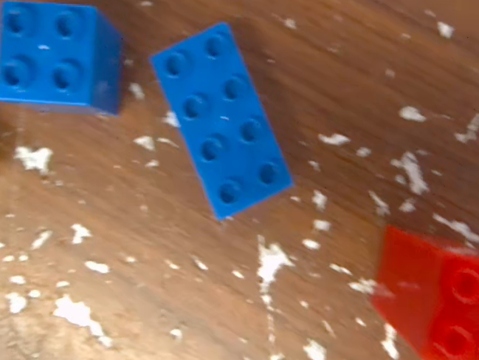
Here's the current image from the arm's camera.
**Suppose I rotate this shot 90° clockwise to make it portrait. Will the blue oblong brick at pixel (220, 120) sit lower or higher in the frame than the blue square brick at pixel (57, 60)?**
lower

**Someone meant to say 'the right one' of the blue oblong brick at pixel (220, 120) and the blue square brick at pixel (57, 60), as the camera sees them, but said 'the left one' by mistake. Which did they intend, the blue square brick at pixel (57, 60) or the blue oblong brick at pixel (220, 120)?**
the blue oblong brick

